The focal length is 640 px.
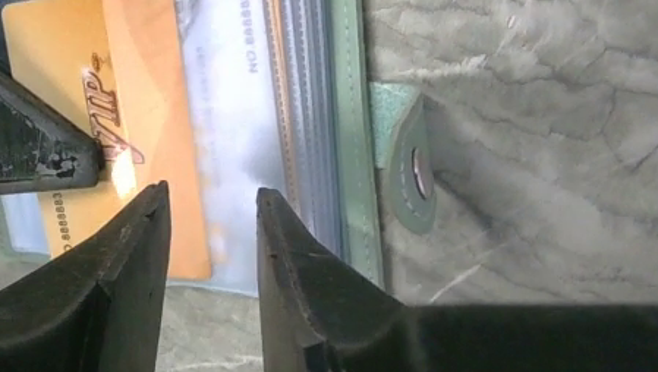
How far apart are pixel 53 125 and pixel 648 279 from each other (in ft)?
0.495

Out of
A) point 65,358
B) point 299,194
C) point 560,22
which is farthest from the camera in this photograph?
point 299,194

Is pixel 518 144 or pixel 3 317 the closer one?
pixel 3 317

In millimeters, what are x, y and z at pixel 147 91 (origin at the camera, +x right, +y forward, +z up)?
(-51, 172, 26)

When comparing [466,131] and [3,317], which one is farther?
[466,131]

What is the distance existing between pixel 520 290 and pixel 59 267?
0.360 ft

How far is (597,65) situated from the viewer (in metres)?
0.140

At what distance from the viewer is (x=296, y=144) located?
161 mm

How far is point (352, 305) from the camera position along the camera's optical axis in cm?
8.2

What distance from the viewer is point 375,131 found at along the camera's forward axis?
0.163 metres

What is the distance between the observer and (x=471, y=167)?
0.516 ft

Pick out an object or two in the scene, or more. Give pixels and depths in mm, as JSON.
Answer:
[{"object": "card holder", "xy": [342, 65], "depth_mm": 159}, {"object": "orange card", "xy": [107, 123], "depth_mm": 178}]

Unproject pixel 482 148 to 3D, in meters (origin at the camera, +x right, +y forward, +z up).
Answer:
(0.035, 0.155, 0.009)

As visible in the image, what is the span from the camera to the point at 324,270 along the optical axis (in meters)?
0.096

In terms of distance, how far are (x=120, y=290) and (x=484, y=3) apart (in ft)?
0.335

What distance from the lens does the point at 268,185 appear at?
0.165 metres

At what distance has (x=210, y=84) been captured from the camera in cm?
16.3
